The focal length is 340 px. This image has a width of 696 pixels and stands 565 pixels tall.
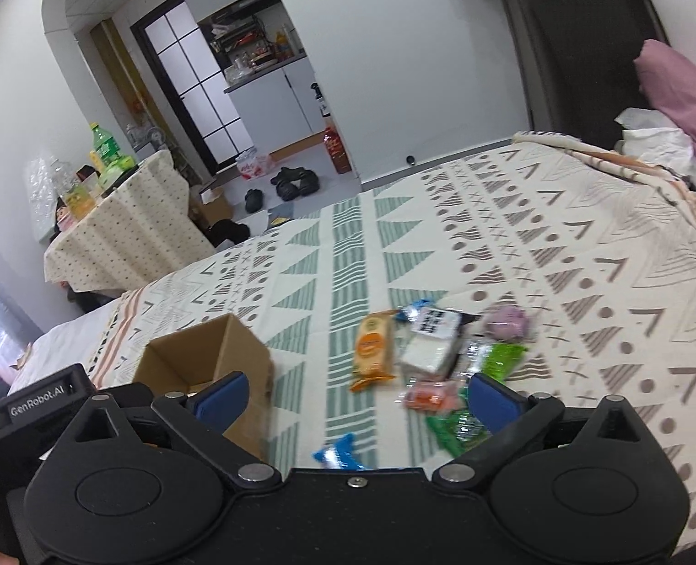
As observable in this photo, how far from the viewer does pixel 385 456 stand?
265mm

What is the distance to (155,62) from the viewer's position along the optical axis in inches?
90.52

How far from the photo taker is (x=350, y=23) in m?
1.110

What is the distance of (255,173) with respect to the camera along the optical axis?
2.413m

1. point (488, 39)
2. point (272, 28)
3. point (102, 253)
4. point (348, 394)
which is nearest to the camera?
point (348, 394)

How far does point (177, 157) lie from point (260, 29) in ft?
4.581

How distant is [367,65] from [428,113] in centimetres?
34.6

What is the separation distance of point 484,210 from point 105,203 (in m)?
0.913

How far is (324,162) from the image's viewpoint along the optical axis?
6.996 ft

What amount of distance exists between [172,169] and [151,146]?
82.72 inches

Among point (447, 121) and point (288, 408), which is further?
point (447, 121)

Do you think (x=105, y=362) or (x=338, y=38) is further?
(x=338, y=38)

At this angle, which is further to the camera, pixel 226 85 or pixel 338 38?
pixel 226 85

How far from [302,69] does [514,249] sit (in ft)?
7.845

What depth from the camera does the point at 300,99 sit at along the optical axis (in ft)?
7.526

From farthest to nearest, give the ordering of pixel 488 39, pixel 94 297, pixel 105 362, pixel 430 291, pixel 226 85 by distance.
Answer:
pixel 226 85 > pixel 94 297 > pixel 488 39 > pixel 105 362 > pixel 430 291

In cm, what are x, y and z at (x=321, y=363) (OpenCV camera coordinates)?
(-3.0, 9.1, 37.8)

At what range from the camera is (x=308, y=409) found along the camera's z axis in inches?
13.18

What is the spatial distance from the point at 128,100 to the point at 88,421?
3.496 meters

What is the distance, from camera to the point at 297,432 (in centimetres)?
31.7

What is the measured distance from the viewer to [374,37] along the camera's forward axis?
115.0 centimetres

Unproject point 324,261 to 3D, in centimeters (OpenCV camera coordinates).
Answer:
(-3.7, -3.3, 53.5)

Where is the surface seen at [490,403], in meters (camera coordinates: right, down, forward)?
(0.047, 0.040, 0.101)
